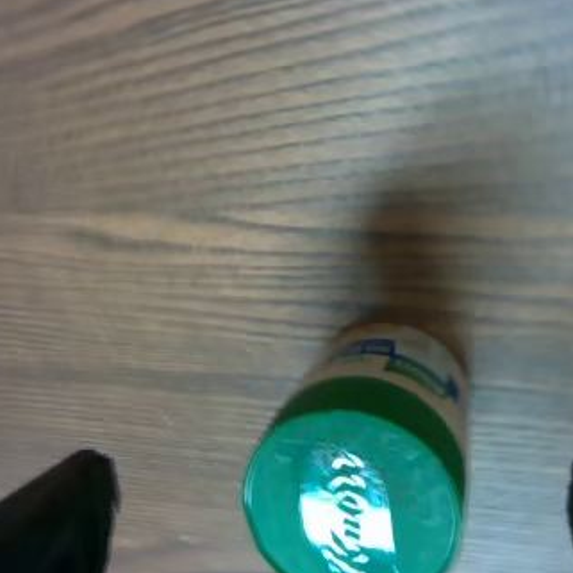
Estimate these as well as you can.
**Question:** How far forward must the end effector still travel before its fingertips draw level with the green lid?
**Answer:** Approx. 0.044 m

